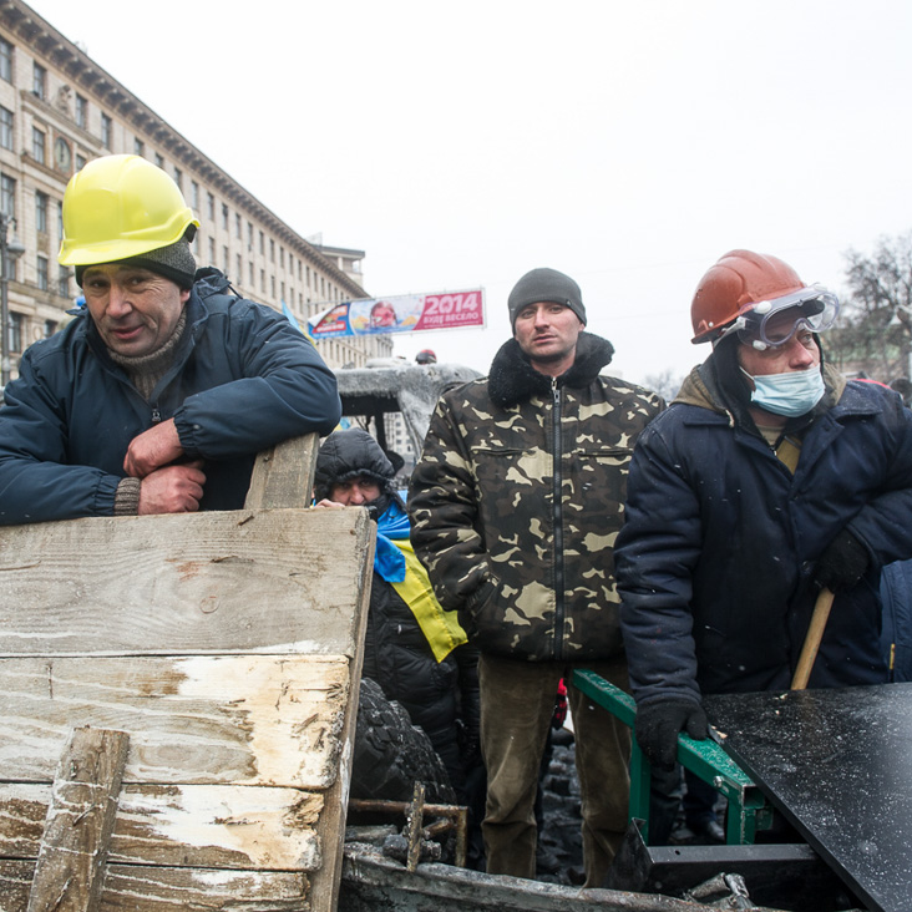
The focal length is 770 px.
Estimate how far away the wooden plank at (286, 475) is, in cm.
168.8
